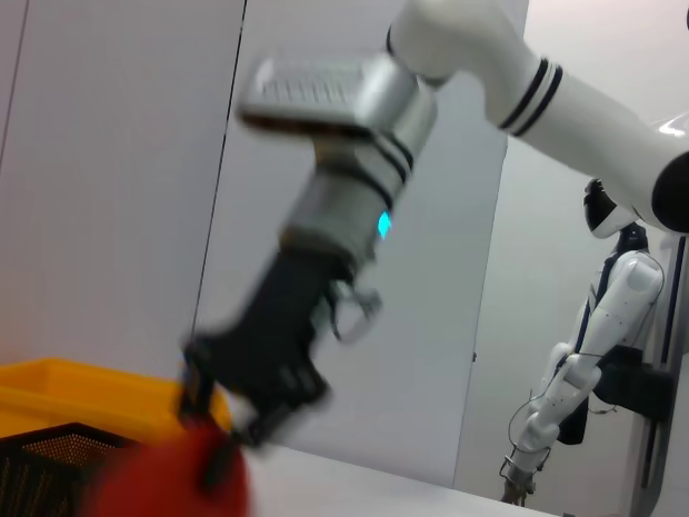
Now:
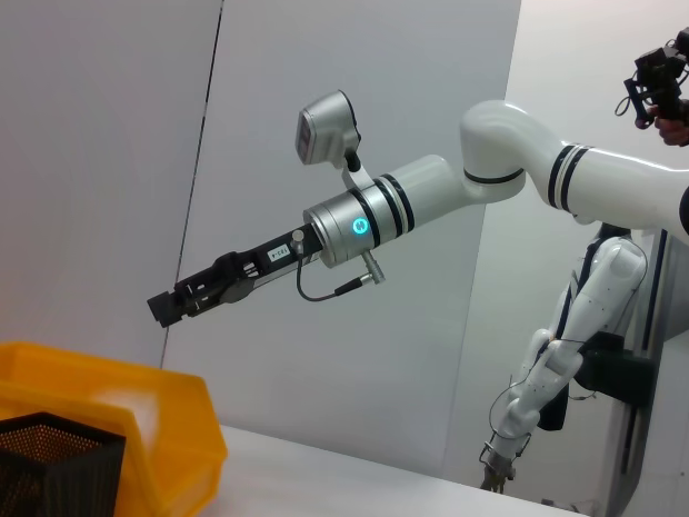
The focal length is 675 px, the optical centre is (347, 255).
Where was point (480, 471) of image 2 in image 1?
[501, 486]
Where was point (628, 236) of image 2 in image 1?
[645, 249]
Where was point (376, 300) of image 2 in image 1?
[387, 316]
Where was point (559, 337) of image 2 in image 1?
[577, 351]
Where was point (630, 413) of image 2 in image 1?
[650, 426]
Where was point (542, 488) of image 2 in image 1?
[565, 502]
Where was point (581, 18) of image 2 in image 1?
[596, 34]
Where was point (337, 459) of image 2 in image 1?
[351, 470]
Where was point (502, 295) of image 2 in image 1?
[521, 309]
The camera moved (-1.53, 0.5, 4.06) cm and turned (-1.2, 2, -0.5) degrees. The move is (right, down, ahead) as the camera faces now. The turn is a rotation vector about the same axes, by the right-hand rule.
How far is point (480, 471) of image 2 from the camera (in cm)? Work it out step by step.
Match in image 1: (501, 486)
Lens distortion: small
Without the rotation = (501, 486) rotated by (1.2, -2, 0.5) degrees = (474, 470)
Shift in x = 474 - 480 = -6 px, too small to triangulate
Depth: about 250.5 cm
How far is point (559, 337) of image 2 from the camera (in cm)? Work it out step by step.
Match in image 1: (577, 351)
Lens distortion: small
Without the rotation = (577, 351) rotated by (1.2, -2, 0.5) degrees = (550, 338)
Shift in x = 550 - 559 = -9 px, too small to triangulate
Depth: about 208.8 cm
